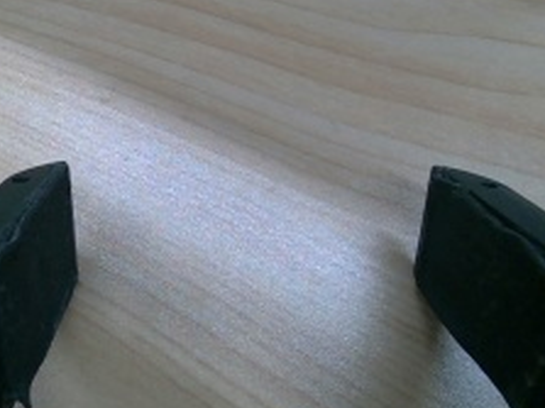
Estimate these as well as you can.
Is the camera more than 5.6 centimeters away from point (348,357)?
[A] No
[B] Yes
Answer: B
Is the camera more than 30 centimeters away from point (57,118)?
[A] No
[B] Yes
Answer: A
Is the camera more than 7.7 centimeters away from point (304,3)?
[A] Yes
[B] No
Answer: A
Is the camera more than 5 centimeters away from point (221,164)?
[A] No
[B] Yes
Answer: B
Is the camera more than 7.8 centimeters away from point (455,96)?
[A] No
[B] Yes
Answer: B
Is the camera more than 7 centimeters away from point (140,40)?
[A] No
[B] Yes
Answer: B
